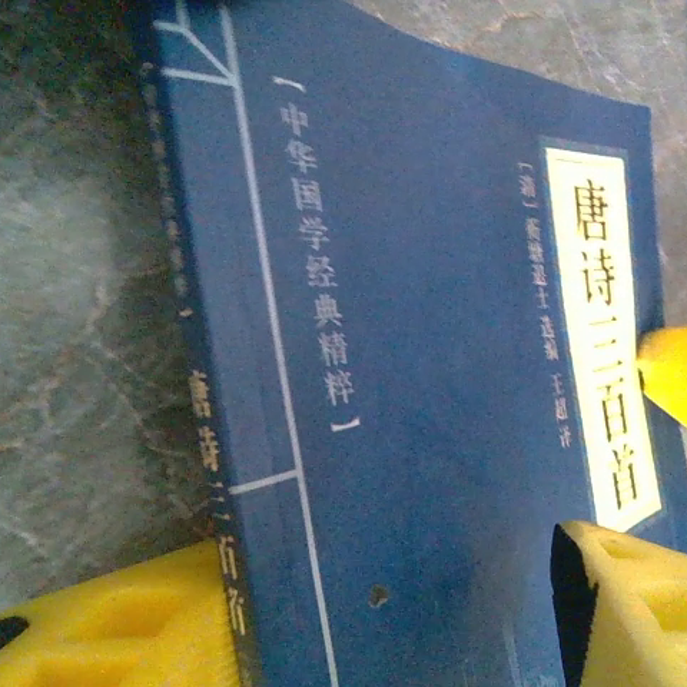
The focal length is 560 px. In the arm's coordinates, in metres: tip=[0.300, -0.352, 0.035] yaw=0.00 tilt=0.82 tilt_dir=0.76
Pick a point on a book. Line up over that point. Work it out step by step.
Book: at (394, 286)
Where the gripper would land: (422, 553)
Gap right in the image ~ -0.007 m
Gap up in the image ~ 0.044 m
Image right, in the arm's axes = (cos(yaw), sin(yaw)) = (cos(0.00), sin(0.00)) = (1.000, 0.000)
Image up, in the arm's axes = (-sin(yaw), cos(yaw)) = (0.000, 1.000)
Move = gap right * image right + gap up * image up = -0.007 * (1.000, 0.000) + 0.044 * (0.000, 1.000) = (-0.007, 0.044) m
New position = tip + move = (0.300, -0.352) + (-0.007, 0.044) = (0.293, -0.308) m
Length of the move = sqrt((-0.007)**2 + 0.044**2) = 0.045 m
Lined up before the move (within 0.02 m)? 0.045 >= 0.02, so no
